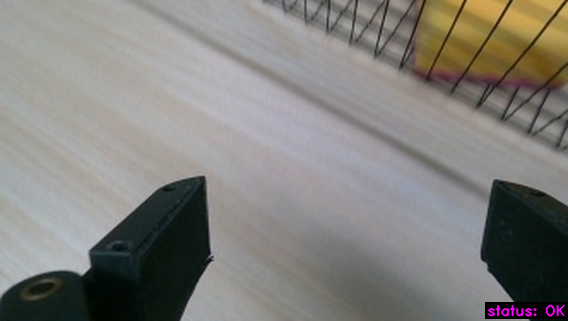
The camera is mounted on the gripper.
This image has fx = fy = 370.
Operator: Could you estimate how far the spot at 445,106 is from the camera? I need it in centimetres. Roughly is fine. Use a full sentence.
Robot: The spot at 445,106 has a depth from the camera of 17 centimeters.
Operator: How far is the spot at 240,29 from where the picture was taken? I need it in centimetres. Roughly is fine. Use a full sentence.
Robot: The camera sees the spot at 240,29 at a depth of 19 centimeters.
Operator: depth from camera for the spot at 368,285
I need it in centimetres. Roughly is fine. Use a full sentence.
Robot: By my estimate, the spot at 368,285 is 14 centimeters from the camera.
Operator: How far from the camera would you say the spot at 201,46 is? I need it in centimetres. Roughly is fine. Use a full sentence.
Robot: The spot at 201,46 appears at a camera distance of 19 centimeters.
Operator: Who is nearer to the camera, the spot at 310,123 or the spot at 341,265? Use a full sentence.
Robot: In the comparison between the spot at 310,123 and the spot at 341,265, the closer to the camera is the spot at 341,265.
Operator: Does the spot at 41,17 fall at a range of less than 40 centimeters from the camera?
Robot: yes
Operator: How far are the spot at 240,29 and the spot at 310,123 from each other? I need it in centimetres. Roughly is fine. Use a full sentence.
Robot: The Euclidean distance from the spot at 240,29 to the spot at 310,123 measures 6 centimeters.
